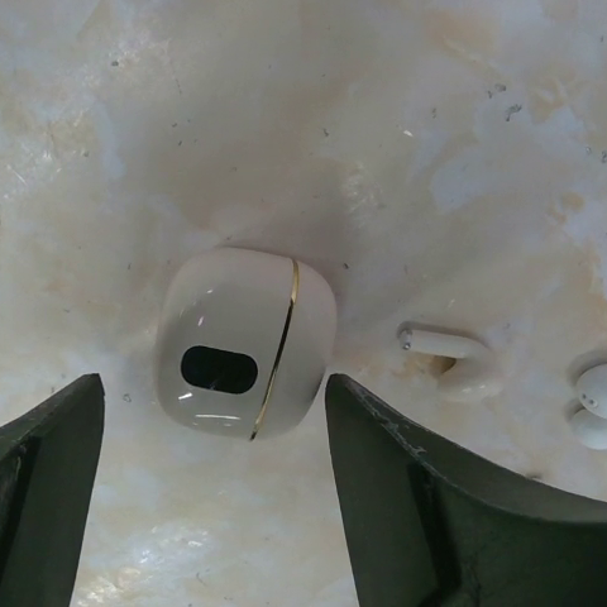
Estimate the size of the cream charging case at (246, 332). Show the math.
Real size ≈ 4.8 cm
Edges: (229, 435), (260, 252)
Size in the image = √((260 − 229)² + (435 − 252)²) = 186 px
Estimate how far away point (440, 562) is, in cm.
7.1
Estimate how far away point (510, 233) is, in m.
0.145
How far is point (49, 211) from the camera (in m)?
0.140
